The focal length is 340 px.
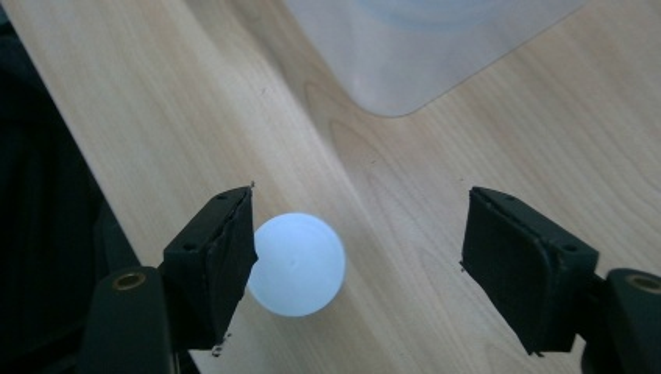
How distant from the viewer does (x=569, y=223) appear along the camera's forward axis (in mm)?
184

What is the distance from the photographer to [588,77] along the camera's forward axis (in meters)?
0.20

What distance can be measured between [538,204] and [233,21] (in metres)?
0.21

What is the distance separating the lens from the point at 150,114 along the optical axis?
20.2 centimetres

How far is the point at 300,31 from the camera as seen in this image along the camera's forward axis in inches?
8.19

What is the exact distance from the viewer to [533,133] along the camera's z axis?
19.4 centimetres

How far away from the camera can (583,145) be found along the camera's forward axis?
7.54 inches

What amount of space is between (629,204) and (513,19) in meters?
0.13

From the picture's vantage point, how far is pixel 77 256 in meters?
0.27

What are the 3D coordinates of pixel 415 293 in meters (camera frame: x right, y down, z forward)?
(0.045, 0.057, 0.180)

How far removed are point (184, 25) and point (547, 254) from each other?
0.747 ft

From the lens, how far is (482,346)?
0.17m

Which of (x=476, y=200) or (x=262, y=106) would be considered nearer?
(x=476, y=200)

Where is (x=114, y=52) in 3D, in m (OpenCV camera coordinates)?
(-0.134, -0.084, 0.209)

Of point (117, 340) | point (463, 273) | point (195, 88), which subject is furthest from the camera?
point (195, 88)

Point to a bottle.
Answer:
(298,264)

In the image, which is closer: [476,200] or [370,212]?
[476,200]

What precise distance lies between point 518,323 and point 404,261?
107 mm
